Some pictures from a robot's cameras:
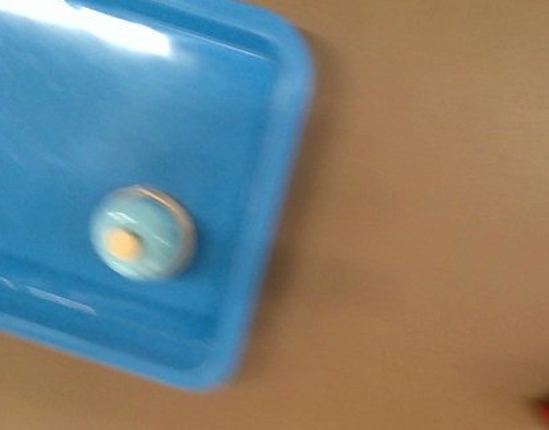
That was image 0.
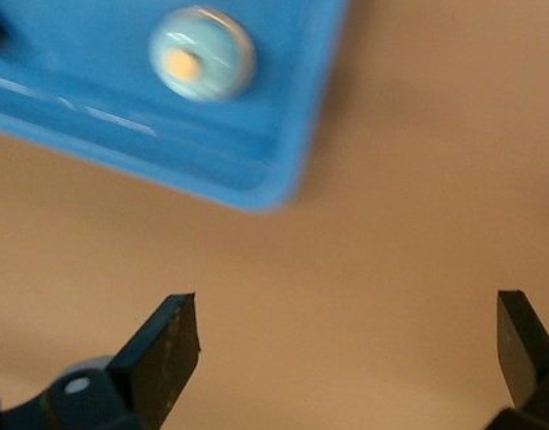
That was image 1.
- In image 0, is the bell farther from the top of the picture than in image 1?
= yes
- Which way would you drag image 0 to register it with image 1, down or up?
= up
